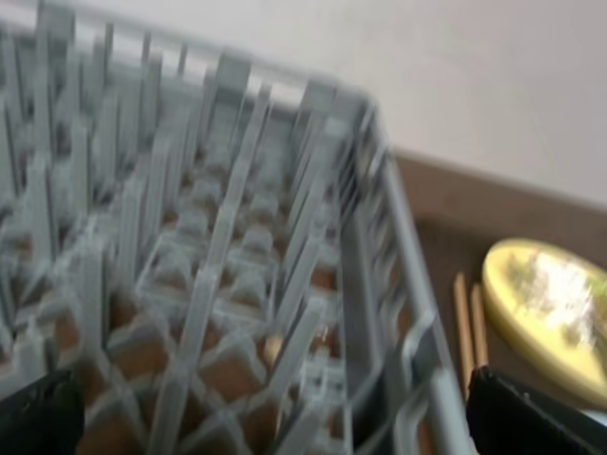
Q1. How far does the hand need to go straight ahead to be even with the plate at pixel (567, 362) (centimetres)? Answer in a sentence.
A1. To be level with the plate at pixel (567, 362), the gripper must still advance 19.5 centimetres.

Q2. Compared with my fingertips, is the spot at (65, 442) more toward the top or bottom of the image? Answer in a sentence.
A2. The spot at (65, 442) is closer to the bottom edge than the fingertips.

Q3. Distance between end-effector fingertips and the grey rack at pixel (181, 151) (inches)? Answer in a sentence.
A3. The grey rack at pixel (181, 151) is located 12.8 inches from the end effector's fingertips.

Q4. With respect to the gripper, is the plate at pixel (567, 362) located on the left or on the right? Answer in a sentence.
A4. Horizontally, the plate at pixel (567, 362) is offset from the gripper to the right.

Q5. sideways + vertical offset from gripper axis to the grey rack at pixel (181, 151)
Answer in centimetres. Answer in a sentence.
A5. To center the grey rack at pixel (181, 151) on the tool axis, the gripper moves 8.2 centimetres to the left and 2.8 centimetres down.

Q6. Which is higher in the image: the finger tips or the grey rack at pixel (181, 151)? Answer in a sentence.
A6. The grey rack at pixel (181, 151) is higher in the image.

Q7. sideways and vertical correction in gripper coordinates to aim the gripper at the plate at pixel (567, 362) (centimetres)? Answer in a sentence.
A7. To line the gripper up with the plate at pixel (567, 362) in its own frame, it should move 23.9 centimetres to the right and 16.9 centimetres down.

